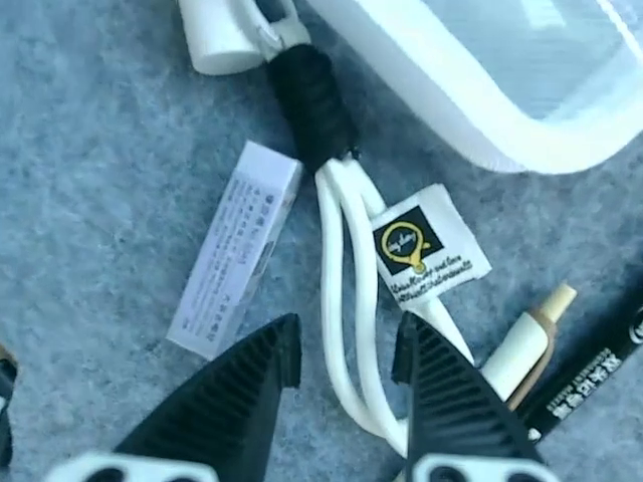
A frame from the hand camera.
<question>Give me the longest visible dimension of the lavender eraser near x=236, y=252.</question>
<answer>60 mm</answer>
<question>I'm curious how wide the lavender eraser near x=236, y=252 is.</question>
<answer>19 mm</answer>
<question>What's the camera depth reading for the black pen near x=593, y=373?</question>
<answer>130 mm</answer>
